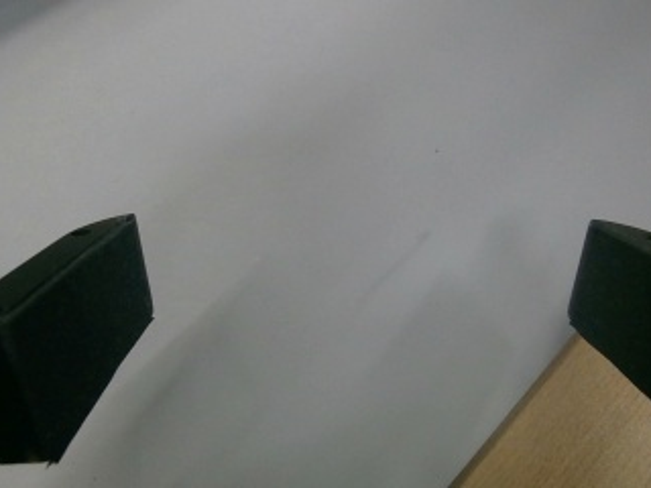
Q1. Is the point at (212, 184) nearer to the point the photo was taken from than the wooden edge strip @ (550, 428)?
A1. No.

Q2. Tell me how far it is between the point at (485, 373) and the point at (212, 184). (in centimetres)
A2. Around 9 cm.

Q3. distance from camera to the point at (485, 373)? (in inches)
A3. Estimated at 4 in.

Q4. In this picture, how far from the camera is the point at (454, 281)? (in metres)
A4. I'd estimate 0.12 m.

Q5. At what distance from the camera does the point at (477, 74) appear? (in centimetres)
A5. 15 cm or so.

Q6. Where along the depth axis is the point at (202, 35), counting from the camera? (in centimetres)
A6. 16 cm, roughly.

